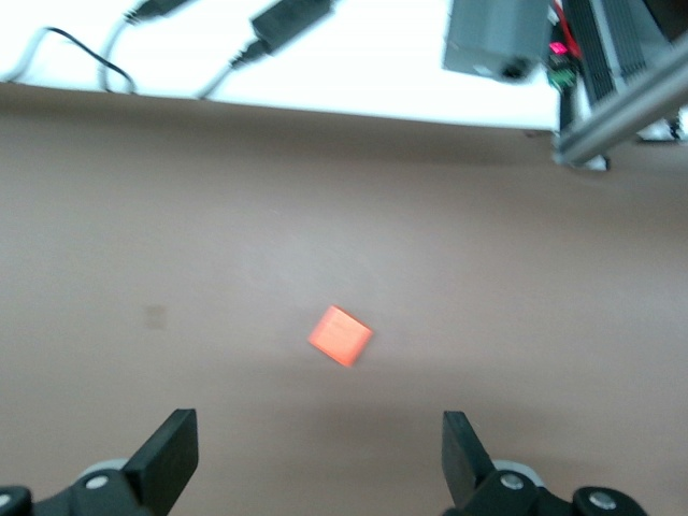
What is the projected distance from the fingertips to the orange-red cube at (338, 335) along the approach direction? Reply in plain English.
Looking down the gripper's axis, the fingertips are behind the orange-red cube at (338, 335) by 29.7 centimetres.
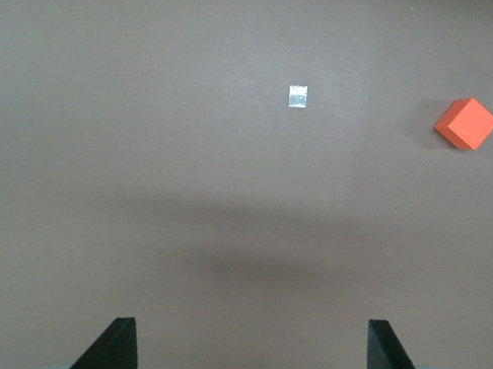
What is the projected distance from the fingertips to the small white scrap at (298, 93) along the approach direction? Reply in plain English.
Looking down the gripper's axis, the fingertips are behind the small white scrap at (298, 93) by 39.6 centimetres.
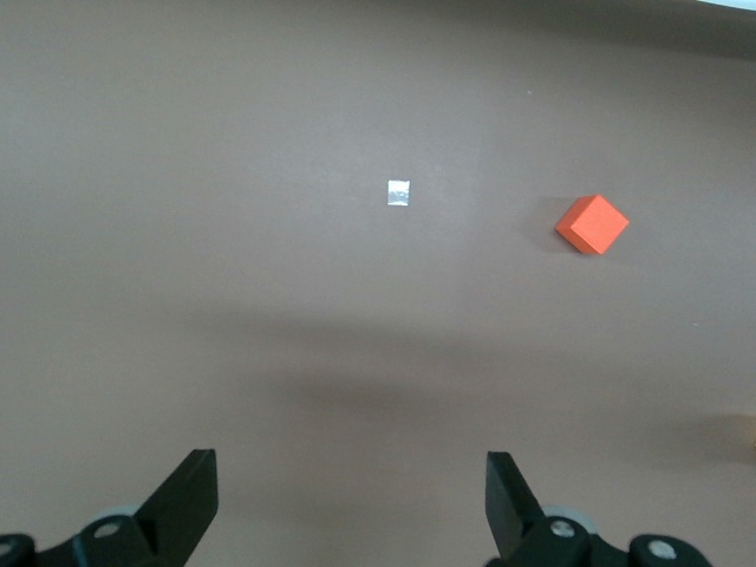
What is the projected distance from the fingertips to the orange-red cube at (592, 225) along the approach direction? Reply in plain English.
Looking down the gripper's axis, the fingertips are behind the orange-red cube at (592, 225) by 35.8 centimetres.
